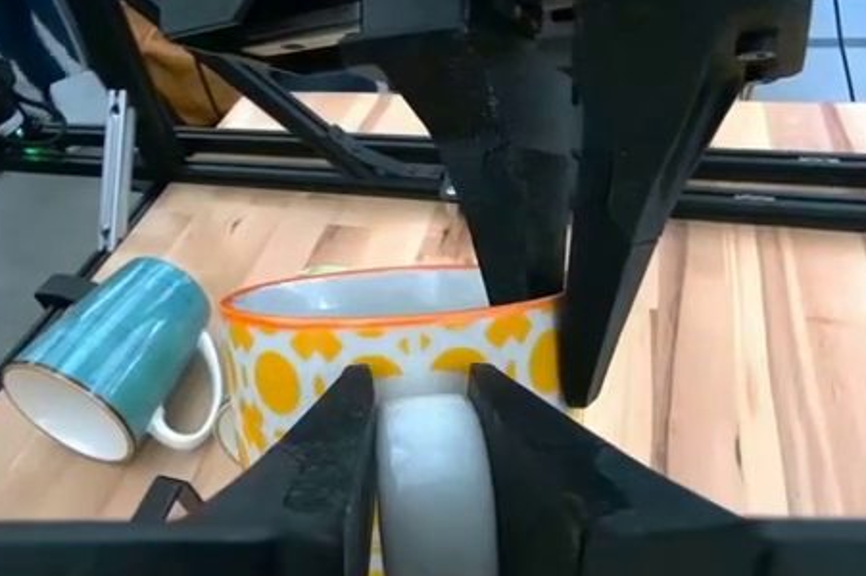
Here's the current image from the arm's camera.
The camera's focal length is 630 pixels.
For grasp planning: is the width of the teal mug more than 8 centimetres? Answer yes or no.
yes
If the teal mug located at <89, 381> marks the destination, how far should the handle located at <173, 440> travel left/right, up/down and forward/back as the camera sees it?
left 4 centimetres, up 5 centimetres, back 4 centimetres
